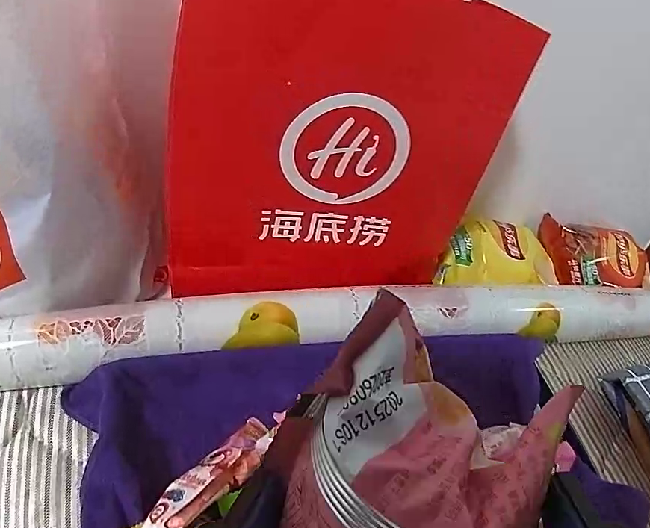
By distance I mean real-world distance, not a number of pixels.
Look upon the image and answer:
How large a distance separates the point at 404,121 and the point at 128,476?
10.56 inches

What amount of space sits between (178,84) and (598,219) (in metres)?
0.555

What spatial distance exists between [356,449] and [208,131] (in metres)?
0.231

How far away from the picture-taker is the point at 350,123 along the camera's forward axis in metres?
0.280

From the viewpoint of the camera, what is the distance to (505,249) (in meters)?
0.447

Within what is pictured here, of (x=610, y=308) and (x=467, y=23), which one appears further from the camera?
(x=610, y=308)

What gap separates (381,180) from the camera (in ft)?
1.028

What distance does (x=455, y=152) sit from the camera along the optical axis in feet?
1.018

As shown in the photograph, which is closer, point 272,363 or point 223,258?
point 272,363

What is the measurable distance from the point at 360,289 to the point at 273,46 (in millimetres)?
182

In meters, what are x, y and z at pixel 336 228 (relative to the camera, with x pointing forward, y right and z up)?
(0.339, 0.008, 0.026)

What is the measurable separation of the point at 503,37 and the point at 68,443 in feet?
1.263

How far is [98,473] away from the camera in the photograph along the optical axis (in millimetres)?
211

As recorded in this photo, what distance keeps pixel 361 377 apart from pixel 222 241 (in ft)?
0.832

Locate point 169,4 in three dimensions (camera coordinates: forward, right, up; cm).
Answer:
(29.4, -12.4, 19.9)

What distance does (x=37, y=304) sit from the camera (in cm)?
26.8

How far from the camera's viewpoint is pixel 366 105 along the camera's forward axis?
0.273 meters

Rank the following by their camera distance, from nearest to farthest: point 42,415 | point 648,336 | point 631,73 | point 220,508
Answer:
point 220,508 → point 42,415 → point 631,73 → point 648,336

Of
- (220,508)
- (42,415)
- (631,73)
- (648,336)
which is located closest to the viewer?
(220,508)

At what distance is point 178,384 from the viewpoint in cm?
28.9

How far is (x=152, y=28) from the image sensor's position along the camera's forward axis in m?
0.303

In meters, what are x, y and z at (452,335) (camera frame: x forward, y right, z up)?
(0.353, 0.101, -0.056)
